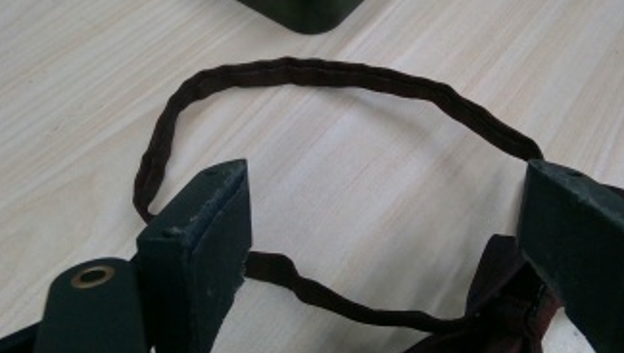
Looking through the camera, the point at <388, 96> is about 192mm away.
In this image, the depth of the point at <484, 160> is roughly 174mm.
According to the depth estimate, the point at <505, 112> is 184mm from the camera.
